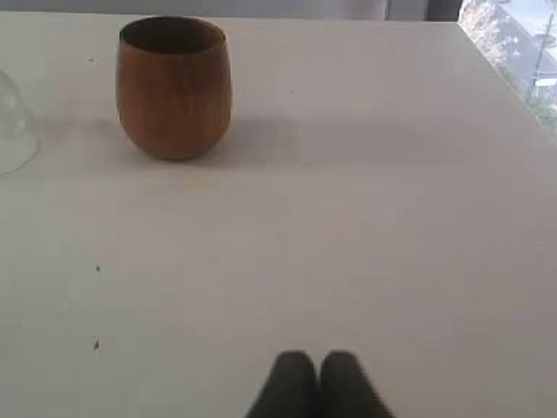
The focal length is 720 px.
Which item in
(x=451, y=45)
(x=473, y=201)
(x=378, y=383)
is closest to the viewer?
(x=378, y=383)

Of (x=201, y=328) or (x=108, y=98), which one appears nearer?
(x=201, y=328)

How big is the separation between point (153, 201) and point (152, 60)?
0.087 meters

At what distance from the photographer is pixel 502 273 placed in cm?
42.0

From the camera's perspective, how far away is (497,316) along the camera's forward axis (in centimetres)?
38.8

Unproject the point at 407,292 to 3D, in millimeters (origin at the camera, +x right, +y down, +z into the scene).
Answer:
(72, 46, 398)

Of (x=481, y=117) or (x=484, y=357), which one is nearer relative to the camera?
(x=484, y=357)

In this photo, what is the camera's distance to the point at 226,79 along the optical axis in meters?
0.482

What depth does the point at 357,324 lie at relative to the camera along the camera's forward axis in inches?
14.72

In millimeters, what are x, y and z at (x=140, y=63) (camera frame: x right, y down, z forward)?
(-85, -90, 451)

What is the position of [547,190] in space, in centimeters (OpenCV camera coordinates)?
(19.0, -1.3, 50.5)

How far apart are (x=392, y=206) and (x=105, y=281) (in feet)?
0.634

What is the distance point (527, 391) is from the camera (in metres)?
0.343

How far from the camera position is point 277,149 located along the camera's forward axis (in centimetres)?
52.4

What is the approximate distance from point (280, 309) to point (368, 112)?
0.844 ft

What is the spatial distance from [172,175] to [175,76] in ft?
0.223

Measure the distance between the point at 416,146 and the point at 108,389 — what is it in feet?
1.028

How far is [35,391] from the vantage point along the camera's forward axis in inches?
12.71

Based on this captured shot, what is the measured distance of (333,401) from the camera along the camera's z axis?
0.100 meters

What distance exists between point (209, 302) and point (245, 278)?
0.092 ft

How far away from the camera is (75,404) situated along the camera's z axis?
0.318 m

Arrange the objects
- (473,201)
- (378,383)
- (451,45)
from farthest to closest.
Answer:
(451,45)
(473,201)
(378,383)

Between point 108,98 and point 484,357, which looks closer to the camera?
point 484,357
